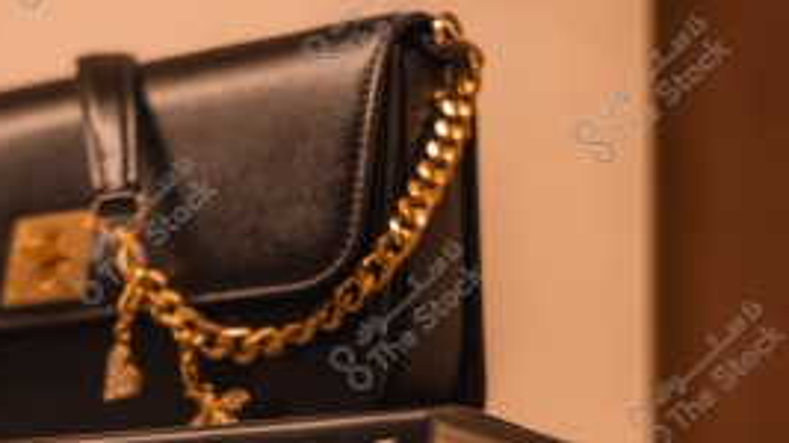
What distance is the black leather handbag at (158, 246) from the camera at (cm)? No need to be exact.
Approximately 102 centimetres
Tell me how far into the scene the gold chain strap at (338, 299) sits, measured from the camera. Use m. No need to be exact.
Approximately 0.98 metres
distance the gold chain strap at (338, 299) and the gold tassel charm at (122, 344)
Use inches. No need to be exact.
Approximately 3 inches
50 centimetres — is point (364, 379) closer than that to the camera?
No
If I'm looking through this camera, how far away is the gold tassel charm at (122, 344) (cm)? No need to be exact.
Approximately 101 centimetres
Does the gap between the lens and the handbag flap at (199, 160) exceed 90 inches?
No
